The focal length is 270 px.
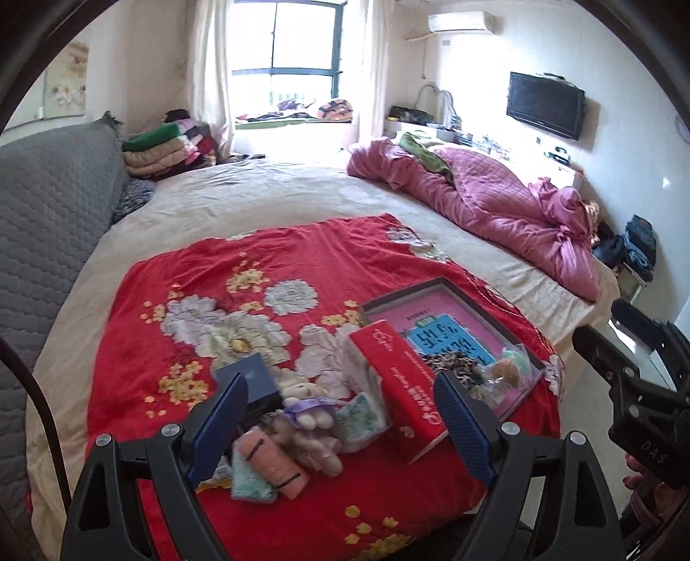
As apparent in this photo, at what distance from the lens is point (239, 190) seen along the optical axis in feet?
3.467

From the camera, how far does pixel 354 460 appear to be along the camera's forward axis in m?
0.297

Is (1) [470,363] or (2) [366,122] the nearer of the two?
(1) [470,363]

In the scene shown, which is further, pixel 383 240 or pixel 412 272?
pixel 383 240

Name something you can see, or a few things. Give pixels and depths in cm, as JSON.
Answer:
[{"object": "pink roll", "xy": [275, 464], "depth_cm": 25.6}, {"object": "plush bear", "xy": [309, 403], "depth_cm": 29.7}, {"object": "red cloth", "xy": [207, 275], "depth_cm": 55.9}, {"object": "dark box", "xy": [254, 379], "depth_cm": 32.1}, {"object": "red tissue pack", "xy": [401, 388], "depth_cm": 29.2}, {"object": "green pack", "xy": [359, 417], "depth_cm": 29.8}]

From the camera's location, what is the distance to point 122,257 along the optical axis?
621 mm

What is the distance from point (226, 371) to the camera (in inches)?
12.93

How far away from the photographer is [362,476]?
278mm

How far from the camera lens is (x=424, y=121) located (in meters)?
2.656

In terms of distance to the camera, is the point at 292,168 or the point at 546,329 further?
the point at 292,168

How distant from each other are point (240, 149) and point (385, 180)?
2.005 meters

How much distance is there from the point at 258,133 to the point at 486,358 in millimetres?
2912

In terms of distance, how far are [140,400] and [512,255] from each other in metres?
1.035

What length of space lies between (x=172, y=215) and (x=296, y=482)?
3.360ft

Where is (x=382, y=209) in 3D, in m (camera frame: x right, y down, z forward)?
(0.146, -0.339, 0.922)

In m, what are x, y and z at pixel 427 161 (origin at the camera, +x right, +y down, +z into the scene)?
(0.394, -0.648, 1.058)

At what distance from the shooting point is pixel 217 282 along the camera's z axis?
1.814ft

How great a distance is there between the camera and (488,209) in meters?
0.807
